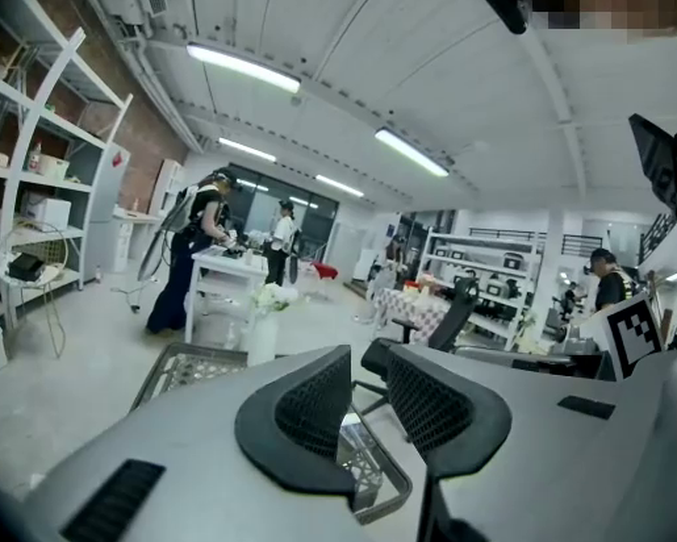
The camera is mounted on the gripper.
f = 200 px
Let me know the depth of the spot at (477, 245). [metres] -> 2.910 metres
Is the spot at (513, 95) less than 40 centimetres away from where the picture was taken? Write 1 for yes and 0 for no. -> 0
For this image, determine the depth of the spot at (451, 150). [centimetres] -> 216.4 centimetres
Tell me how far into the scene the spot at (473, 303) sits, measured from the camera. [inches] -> 40.5 inches
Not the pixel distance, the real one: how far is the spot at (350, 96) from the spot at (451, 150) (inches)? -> 60.9 inches
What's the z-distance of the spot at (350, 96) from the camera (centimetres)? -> 181.2 centimetres
